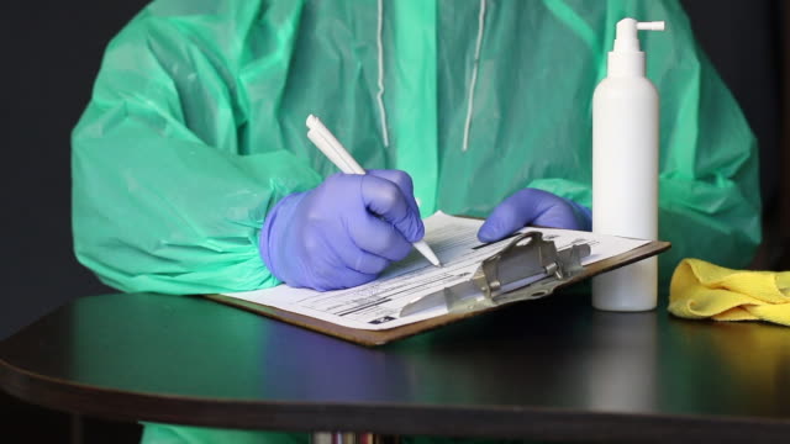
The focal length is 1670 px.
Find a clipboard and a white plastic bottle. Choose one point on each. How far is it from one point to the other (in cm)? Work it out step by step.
Clipboard: at (486, 284), depth ≈ 103.4 cm
White plastic bottle: at (625, 169), depth ≈ 108.2 cm
Offset in the image plane ≈ 11.8 cm
Depth offset = 108.2 − 103.4 = 4.8 cm
Straight-line distance = √(offset in the image plane² + depth offset²) = √(11.8² + 4.8²) = 12.7 cm
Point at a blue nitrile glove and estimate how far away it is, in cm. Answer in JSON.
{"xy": [342, 230], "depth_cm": 115.2}
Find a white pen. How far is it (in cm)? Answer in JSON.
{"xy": [351, 167], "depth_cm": 117.3}
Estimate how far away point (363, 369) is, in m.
0.948
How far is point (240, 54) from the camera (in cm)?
144.2
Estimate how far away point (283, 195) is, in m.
1.254
